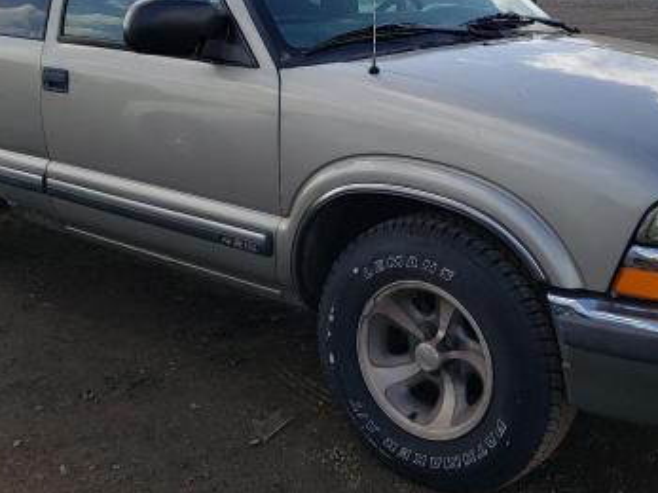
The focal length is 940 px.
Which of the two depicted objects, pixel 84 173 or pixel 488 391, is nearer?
pixel 488 391

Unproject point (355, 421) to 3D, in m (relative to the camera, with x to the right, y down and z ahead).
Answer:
(0.09, 0.57, 3.12)

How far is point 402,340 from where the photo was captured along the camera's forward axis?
10.1 ft

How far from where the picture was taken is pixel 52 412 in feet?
11.6

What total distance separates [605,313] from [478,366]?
1.65 feet

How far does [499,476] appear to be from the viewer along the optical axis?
2801mm

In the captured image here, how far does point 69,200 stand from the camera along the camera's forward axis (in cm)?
393

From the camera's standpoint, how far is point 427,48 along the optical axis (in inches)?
127

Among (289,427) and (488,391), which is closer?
(488,391)

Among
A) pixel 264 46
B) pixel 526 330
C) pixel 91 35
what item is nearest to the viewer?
pixel 526 330

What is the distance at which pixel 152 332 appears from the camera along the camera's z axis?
13.9ft

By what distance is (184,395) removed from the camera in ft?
12.0

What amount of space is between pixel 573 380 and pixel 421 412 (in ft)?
2.08

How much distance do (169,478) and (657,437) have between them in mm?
1664

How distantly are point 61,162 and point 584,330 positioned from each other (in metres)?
2.38

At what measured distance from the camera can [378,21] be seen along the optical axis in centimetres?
335

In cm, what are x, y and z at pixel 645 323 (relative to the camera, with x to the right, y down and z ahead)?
(80, 19, 239)

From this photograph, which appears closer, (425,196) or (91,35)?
(425,196)

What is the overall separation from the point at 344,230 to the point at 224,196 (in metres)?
0.45

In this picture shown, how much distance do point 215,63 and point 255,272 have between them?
745mm

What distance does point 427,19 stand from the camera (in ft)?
11.5

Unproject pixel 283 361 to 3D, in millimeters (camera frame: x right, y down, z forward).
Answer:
(-187, 471, 3939)

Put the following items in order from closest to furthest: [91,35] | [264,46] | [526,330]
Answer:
[526,330], [264,46], [91,35]
